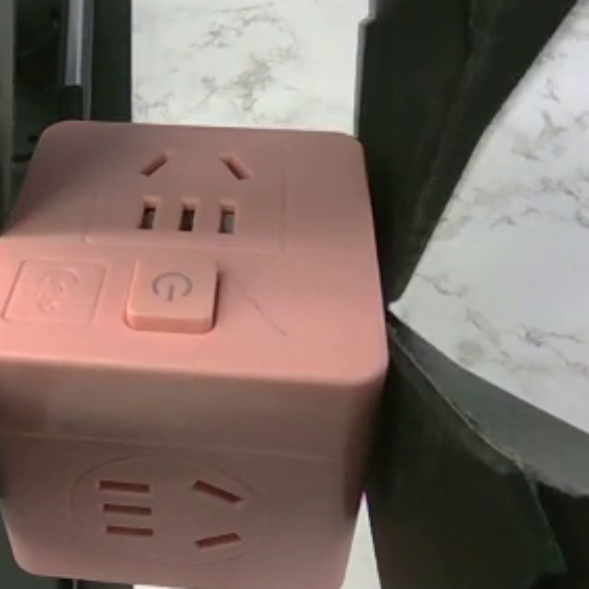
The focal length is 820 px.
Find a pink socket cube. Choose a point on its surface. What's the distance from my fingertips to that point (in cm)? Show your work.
Where the fingertips would meet: at (179, 326), depth ≈ 14.9 cm
Pink socket cube: at (173, 340), depth ≈ 11.0 cm
Forward = object depth - fingertip depth = 11.0 - 14.9 = -3.9 cm
Right of the fingertips ≈ 0.0 cm
Down from the fingertips ≈ -0.3 cm
Straight-line distance = √(forward² + right² + down²) = √((-3.9)² + 0.0² + (-0.3)²) = 3.9 cm
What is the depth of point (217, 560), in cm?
13.6
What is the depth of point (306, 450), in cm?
11.4
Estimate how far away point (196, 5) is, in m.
0.528
